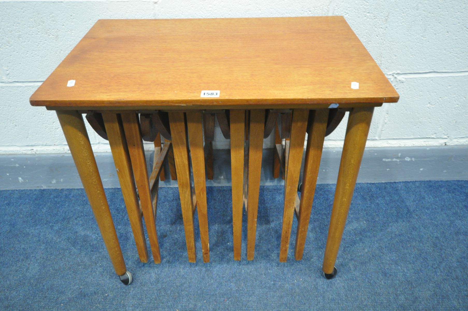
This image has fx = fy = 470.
Q: Work out how far the rectangular teak table top is from the camera's viewpoint.
A: It's roughly 82.6cm from the lens.
Q: Checking: how far is the tapered wooden leg at (347, 180) from my camera right now?
A: The tapered wooden leg at (347, 180) sits about 89.2cm away.
Q: Can you tell if the spot at pixel (279, 64) is closer to the camera than the spot at pixel (14, 266)? (yes/no)
A: Yes
Q: How far is the spot at pixel (279, 64) located from the rectangular teak table top at (218, 67)?
A: It's about 10.8cm.
Q: Would the spot at pixel (201, 66) be more than 200cm from the camera in this shot? (yes/no)
A: No
